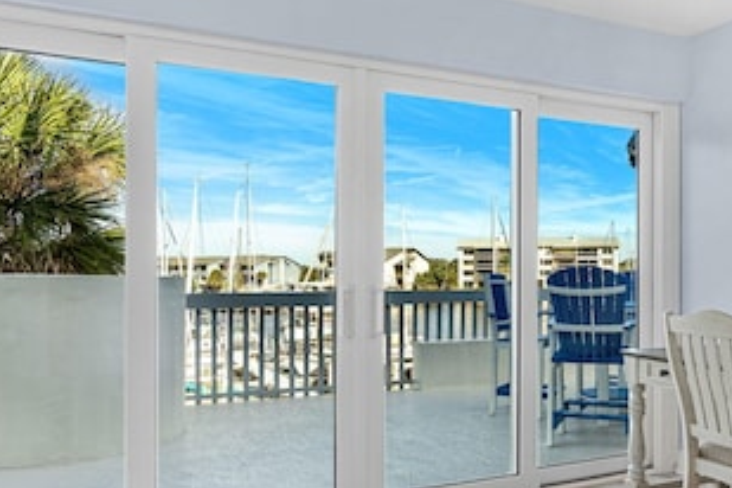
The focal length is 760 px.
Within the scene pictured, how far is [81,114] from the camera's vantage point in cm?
309

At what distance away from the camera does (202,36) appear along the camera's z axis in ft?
10.5

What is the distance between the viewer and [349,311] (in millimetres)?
3442

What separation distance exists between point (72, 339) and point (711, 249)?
10.4 feet

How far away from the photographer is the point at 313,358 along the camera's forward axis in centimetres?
342

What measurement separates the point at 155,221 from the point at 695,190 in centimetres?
284

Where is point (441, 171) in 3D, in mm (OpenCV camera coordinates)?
(377, -347, 3685)

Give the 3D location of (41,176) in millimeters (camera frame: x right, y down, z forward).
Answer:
(-1219, -251, 3033)

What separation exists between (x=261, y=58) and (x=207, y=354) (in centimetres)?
128

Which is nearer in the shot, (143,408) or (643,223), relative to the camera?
(143,408)

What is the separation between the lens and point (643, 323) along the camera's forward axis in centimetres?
411

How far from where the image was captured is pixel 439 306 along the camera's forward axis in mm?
3677

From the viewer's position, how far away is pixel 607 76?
3.94m

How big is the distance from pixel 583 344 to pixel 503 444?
70cm

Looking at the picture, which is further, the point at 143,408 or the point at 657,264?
the point at 657,264

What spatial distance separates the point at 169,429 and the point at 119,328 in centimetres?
46

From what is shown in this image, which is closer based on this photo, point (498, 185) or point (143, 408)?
point (143, 408)

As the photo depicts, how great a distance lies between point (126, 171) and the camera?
3.10 metres

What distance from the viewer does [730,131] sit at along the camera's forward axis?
388cm

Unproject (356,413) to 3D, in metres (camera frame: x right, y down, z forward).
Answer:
(-0.04, 0.77, 3.43)

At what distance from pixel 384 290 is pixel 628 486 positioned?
1.51 meters
